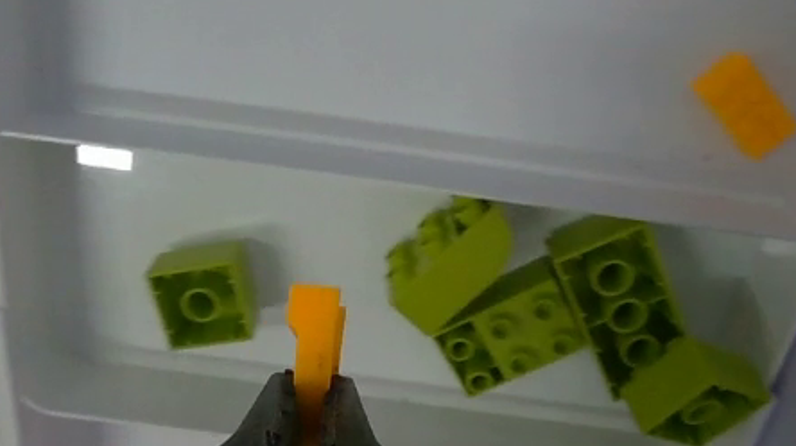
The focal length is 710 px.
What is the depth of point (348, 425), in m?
0.11
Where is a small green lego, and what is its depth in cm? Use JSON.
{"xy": [199, 283], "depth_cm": 24.7}
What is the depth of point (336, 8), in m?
0.22
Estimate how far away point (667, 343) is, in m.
0.24
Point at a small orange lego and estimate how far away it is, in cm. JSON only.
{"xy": [737, 92], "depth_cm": 22.0}
